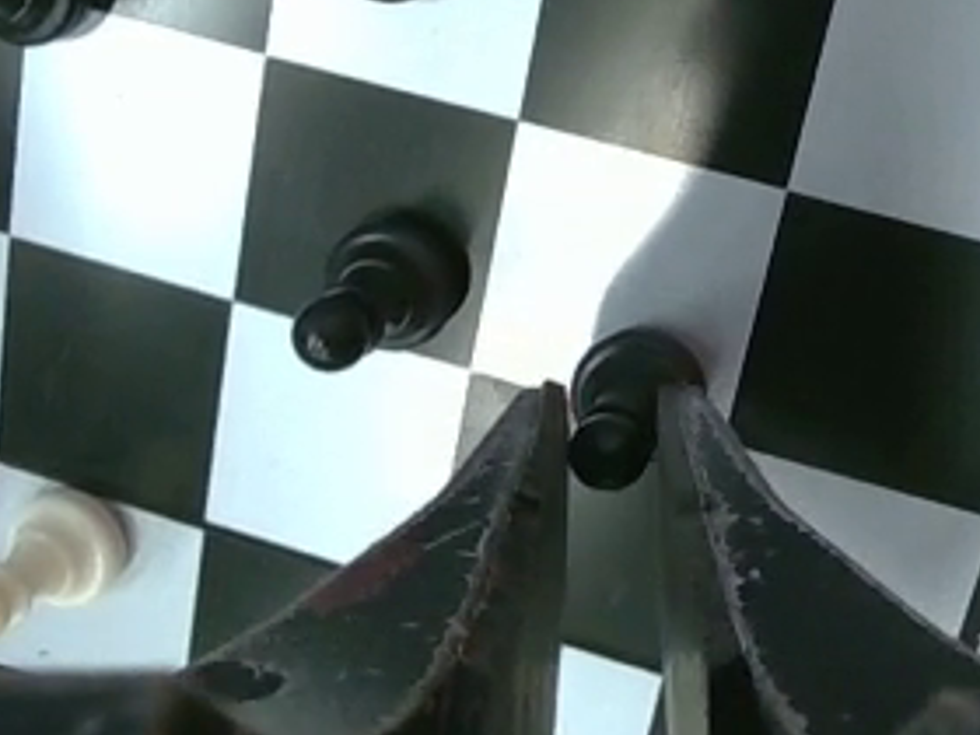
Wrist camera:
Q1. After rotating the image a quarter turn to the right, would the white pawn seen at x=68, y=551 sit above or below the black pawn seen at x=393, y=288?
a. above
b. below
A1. a. above

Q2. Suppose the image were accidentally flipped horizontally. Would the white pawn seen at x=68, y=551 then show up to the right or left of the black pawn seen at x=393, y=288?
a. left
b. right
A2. b. right

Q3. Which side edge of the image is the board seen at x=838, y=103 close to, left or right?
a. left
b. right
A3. b. right

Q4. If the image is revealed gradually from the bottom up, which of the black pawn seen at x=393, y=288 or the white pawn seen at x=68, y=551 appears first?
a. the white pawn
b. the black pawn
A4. a. the white pawn

